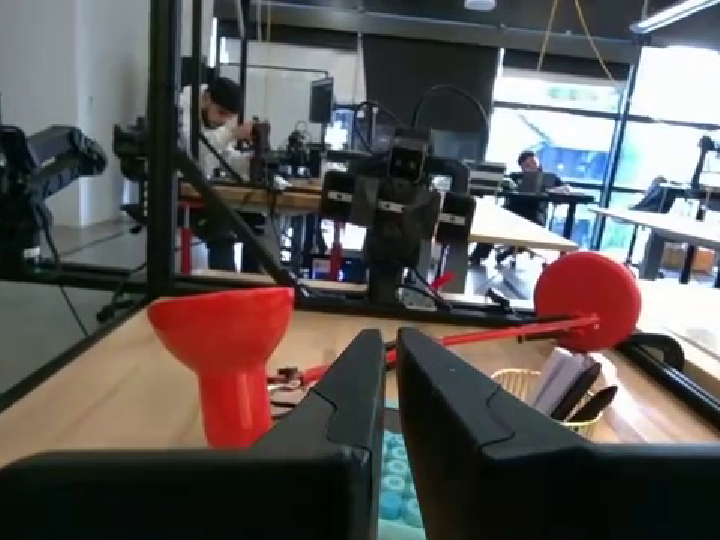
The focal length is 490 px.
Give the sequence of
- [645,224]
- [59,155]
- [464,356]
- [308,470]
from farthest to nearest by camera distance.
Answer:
[645,224]
[59,155]
[464,356]
[308,470]

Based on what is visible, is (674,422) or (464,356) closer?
(674,422)

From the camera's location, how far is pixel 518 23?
470.1cm

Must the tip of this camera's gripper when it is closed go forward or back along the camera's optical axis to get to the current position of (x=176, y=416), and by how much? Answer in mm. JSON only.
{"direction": "forward", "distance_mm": 341}

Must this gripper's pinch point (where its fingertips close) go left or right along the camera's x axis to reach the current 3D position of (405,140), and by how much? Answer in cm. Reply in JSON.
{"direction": "right", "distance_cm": 4.6}

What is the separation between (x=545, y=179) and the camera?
4886mm

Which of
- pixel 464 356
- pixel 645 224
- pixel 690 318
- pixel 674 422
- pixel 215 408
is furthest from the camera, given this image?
pixel 645 224

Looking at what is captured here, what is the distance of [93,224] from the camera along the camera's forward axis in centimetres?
431.3

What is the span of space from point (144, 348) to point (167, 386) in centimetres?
10.3

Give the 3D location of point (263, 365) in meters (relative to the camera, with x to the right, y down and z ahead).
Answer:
(-0.080, 0.079, 0.407)

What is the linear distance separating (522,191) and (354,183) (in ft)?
15.190

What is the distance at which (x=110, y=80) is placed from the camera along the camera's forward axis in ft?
14.078

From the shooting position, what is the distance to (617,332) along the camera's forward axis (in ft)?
2.245

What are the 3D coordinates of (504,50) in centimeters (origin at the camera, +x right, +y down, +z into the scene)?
(140.4, -213.2, 473.6)

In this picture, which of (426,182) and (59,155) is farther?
(59,155)

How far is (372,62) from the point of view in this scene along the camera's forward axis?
4.750m

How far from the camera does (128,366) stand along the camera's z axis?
529mm

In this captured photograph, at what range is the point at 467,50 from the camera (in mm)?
4718

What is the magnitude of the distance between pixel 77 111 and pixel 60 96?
0.547 feet

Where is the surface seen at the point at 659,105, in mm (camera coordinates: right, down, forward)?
(2953, -1621, 4802)

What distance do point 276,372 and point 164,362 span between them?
0.417ft

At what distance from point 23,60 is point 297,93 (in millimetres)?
2184

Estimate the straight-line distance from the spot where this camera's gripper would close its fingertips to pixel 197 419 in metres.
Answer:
0.394

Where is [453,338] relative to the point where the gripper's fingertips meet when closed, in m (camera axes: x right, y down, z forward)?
(0.113, 0.071, 0.539)

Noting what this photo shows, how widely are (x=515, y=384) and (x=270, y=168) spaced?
250.6 centimetres

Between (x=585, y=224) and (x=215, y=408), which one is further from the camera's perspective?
(x=585, y=224)

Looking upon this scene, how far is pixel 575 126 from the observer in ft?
16.013
